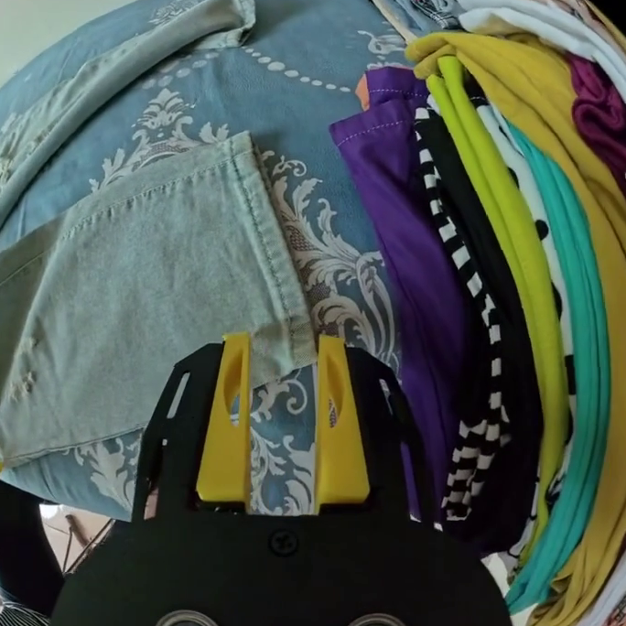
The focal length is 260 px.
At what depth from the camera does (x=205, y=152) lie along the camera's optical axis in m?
0.254

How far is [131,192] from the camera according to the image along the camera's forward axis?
0.785 feet

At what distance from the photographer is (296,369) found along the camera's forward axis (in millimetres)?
253

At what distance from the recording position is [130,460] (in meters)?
0.223

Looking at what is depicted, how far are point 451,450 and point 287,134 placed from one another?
1.207 feet

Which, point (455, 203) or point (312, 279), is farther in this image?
point (312, 279)

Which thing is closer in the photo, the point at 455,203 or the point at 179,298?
the point at 455,203

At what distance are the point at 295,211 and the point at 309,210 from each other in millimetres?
15

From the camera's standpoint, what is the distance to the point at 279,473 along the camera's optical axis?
24.0 cm

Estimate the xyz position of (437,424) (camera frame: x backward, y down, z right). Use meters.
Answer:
(-0.202, 0.095, 0.114)

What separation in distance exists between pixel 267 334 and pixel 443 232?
18.3cm

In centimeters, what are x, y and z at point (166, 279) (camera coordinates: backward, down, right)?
(-23.6, -3.8, -14.8)

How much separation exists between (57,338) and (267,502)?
1.080ft

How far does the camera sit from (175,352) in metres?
0.230

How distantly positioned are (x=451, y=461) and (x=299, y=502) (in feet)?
0.560

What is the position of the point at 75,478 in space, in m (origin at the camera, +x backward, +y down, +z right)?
(-0.210, 0.223, -0.332)

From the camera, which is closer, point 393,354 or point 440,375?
point 440,375

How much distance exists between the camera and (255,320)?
24.0 centimetres

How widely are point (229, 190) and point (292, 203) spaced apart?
0.068m

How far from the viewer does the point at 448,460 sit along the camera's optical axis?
0.621 feet

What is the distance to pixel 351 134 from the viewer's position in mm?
219
